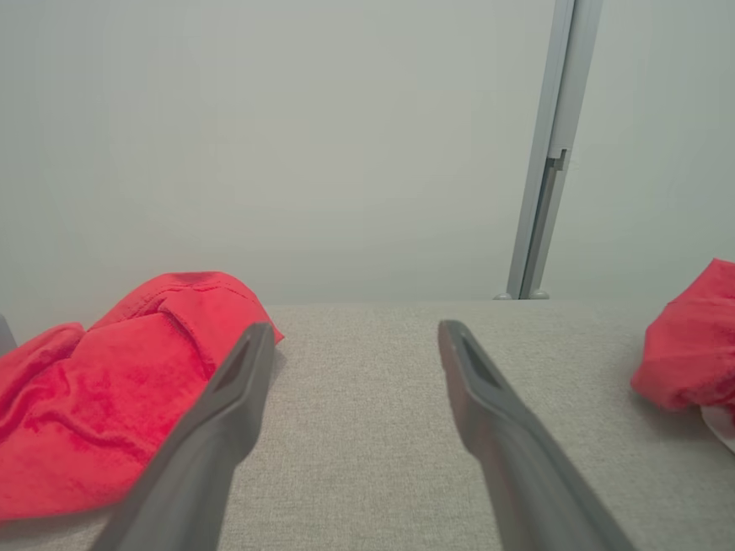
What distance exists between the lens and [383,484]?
0.755ft

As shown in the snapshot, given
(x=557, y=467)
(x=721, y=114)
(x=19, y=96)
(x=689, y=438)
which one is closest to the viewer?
(x=557, y=467)

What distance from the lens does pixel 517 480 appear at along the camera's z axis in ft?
0.211

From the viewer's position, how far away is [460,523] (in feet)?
0.685

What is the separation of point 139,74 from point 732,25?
0.884m

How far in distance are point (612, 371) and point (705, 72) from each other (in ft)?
1.991

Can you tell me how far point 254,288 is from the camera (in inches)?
28.42

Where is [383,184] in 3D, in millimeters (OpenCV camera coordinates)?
(26, -145, 677)

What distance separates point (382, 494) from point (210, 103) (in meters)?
0.591

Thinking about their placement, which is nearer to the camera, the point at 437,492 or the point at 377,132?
the point at 437,492

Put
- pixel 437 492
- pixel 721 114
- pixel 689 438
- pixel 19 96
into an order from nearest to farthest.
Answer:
pixel 437 492, pixel 689 438, pixel 19 96, pixel 721 114

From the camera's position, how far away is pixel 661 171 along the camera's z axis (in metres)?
0.703

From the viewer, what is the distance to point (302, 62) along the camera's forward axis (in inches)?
23.85

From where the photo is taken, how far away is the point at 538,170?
2.272ft

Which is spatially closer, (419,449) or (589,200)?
(419,449)

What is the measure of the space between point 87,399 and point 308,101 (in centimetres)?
51.7

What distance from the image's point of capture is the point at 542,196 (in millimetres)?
718

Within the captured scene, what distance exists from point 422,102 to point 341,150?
14.1 cm

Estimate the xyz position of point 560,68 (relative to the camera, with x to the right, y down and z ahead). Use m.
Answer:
(0.293, -0.314, 0.641)

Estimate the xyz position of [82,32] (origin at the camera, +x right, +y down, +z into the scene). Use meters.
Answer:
(-0.389, -0.333, 0.564)

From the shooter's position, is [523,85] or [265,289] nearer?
[523,85]

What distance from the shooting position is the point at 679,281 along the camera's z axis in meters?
0.773

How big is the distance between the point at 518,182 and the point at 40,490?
70.1cm
